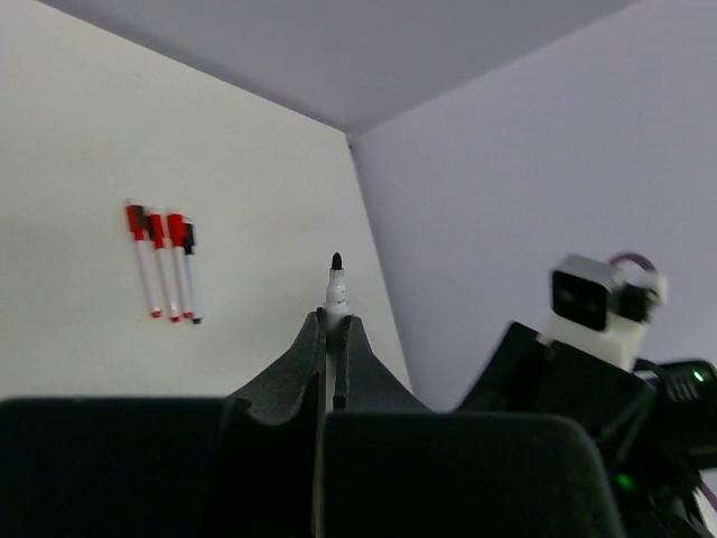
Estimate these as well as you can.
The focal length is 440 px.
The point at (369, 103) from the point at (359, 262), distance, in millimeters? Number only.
285
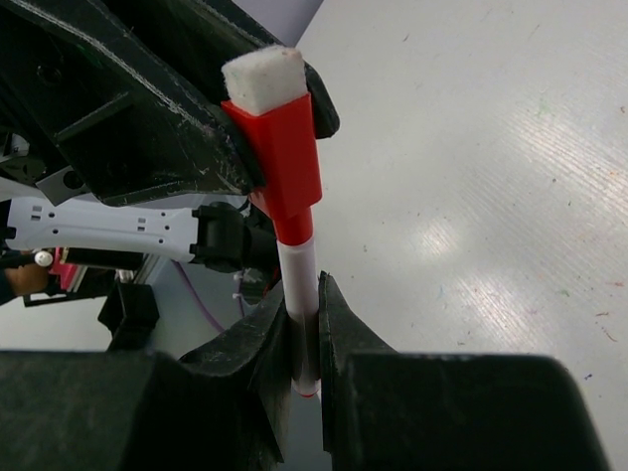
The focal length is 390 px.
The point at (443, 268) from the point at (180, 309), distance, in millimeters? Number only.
587
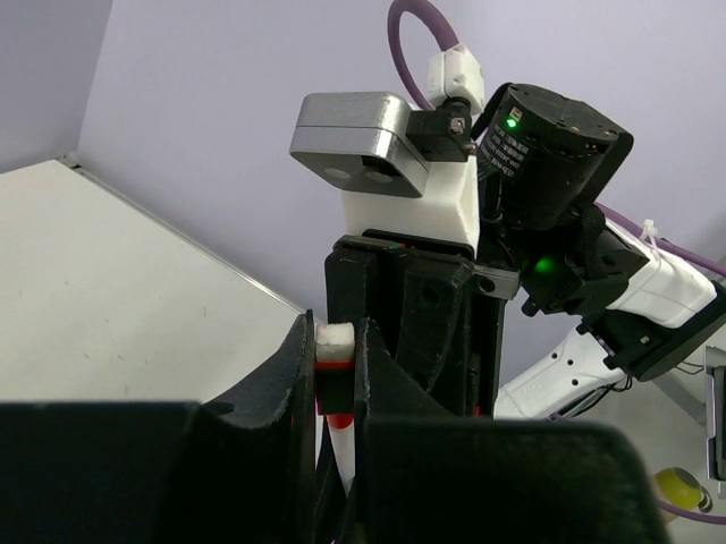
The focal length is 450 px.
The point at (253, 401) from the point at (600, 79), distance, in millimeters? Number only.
696
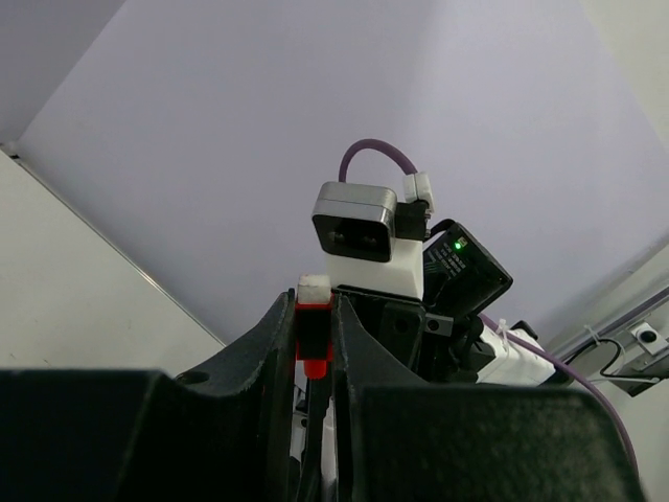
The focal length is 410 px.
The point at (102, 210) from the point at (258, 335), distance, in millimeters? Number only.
804
